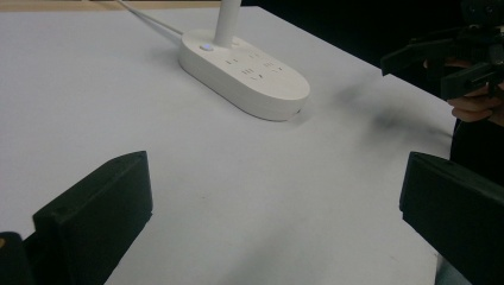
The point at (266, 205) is 0.0 cm above the table.
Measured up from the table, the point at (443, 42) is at 11.6 cm.
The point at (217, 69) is 2.8 cm above the table.
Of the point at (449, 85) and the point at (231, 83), the point at (231, 83) is lower.
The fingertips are 8.6 cm off the table.
